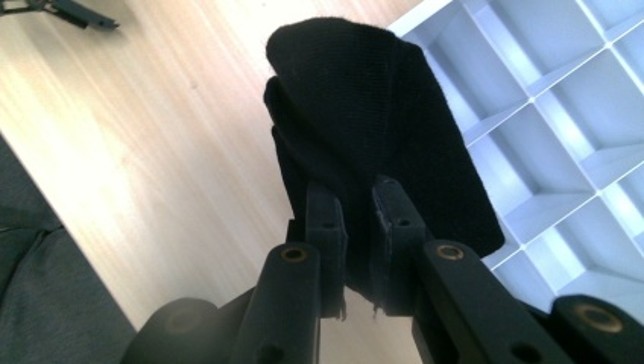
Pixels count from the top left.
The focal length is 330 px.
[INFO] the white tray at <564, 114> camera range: 26 cm
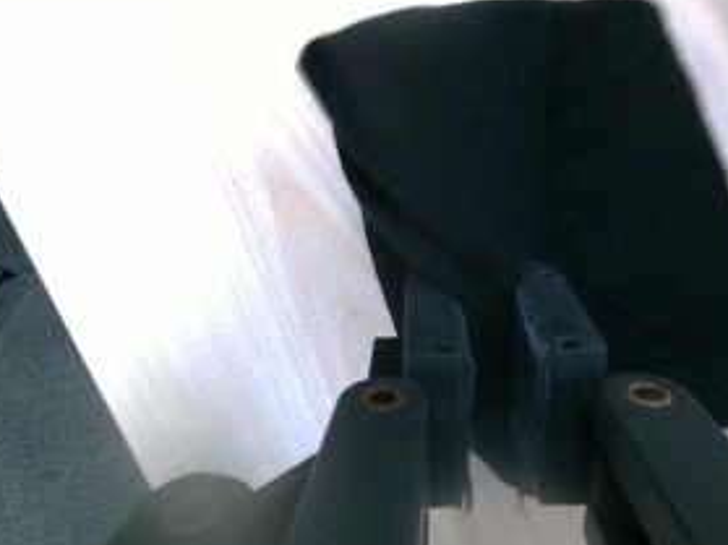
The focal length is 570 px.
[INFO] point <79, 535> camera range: 24 cm
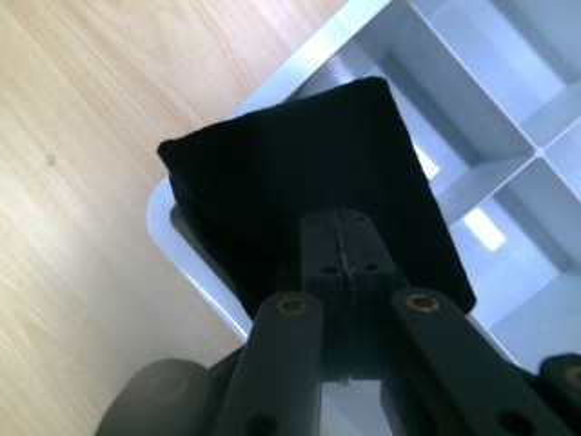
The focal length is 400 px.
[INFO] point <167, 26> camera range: 21 cm
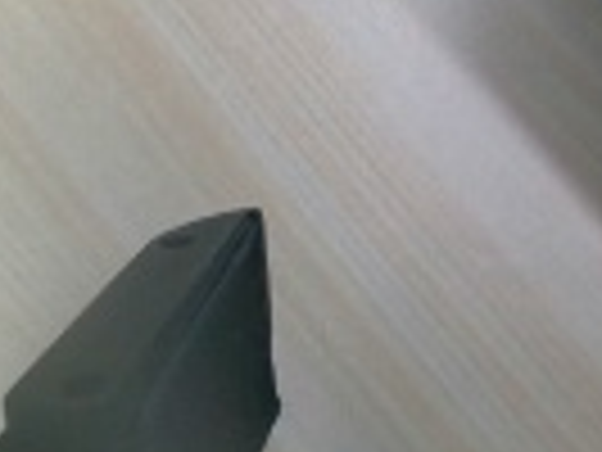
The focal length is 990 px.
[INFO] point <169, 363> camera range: 8 cm
